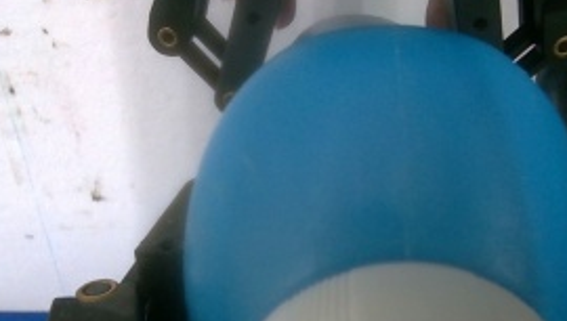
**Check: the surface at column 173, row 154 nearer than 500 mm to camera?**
yes

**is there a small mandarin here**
no

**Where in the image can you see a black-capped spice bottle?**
not found

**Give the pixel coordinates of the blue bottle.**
column 391, row 198

